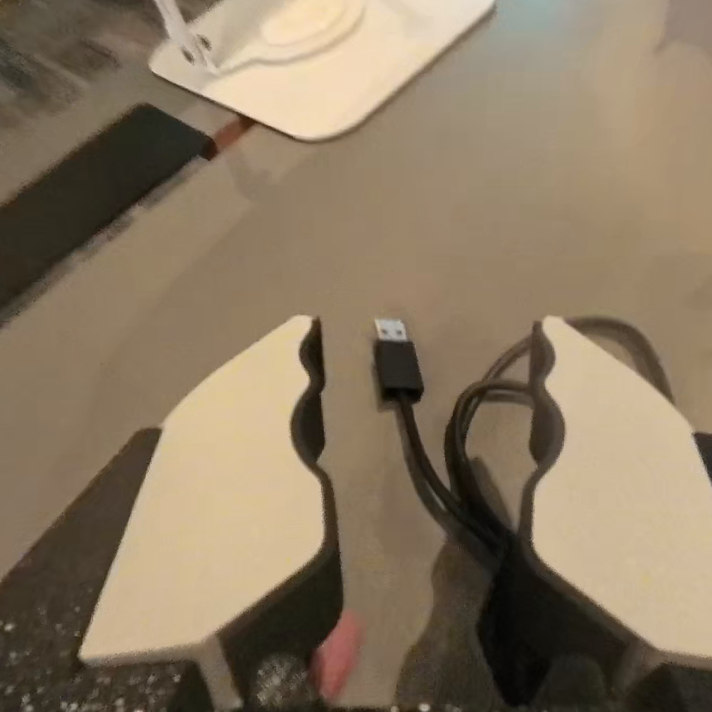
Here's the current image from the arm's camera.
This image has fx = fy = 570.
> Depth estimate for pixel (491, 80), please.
30.9 cm
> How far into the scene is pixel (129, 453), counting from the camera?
9.2 cm
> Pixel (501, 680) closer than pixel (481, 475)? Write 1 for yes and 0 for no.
1
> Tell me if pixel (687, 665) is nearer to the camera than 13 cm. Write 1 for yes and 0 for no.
1
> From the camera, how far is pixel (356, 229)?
27.9 cm
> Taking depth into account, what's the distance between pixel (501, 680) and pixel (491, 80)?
29.1 cm
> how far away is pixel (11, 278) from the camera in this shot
35.0 cm
